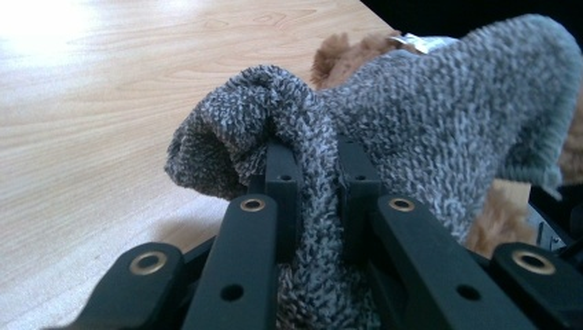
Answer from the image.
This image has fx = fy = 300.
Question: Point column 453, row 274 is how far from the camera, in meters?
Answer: 0.054 meters

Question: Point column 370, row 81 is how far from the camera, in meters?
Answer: 0.119 meters

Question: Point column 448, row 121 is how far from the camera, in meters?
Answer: 0.112 meters

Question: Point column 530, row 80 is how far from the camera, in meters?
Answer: 0.105 meters

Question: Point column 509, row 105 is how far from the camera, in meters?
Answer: 0.109 meters

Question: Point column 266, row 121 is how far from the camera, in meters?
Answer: 0.103 meters

